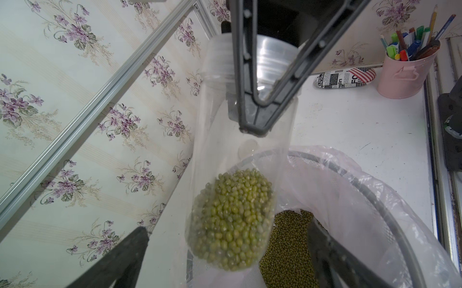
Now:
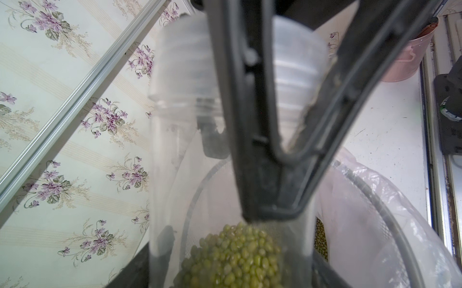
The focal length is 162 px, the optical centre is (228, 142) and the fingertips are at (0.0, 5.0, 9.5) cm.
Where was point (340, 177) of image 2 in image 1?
[346, 184]
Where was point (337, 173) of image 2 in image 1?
[343, 180]
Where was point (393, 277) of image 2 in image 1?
[396, 277]
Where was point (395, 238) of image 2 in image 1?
[398, 242]
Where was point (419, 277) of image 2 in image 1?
[420, 276]
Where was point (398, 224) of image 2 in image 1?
[401, 228]
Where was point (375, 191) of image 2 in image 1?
[379, 198]
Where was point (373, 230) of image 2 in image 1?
[378, 235]
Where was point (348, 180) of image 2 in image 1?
[354, 187]
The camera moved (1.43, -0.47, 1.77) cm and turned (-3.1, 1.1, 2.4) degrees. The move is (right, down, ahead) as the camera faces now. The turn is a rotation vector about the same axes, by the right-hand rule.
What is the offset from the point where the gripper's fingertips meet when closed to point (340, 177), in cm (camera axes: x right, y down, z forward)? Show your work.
In image 1: (346, 184)
Lens distortion: small
Without the rotation = (346, 184) rotated by (3.1, -1.1, -2.4) degrees = (341, 170)
Parallax in y = 170 - 177 = -7 px, too small to triangulate
Depth by eye: about 16.5 cm
Right of the camera: about 11.4 cm
Down from the camera: about 3.4 cm
From the fingertips = (right, down, depth) - fingertips = (11.4, 3.4, 16.5) - (0.0, 5.0, 9.5) = (11.4, -1.6, 7.0) cm
Between the fingers? no
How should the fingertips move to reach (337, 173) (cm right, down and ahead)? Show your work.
In image 1: (343, 180)
Lens distortion: small
Without the rotation = (343, 180) rotated by (3.1, -1.1, -2.4) degrees = (339, 166)
Parallax in y = 166 - 173 = -7 px, too small to triangulate
Depth by eye: about 16.7 cm
Right of the camera: about 11.2 cm
Down from the camera: about 3.0 cm
From the fingertips = (right, down, depth) - fingertips = (11.2, 3.0, 16.7) - (0.0, 5.0, 9.5) = (11.2, -2.0, 7.2) cm
Between the fingers? no
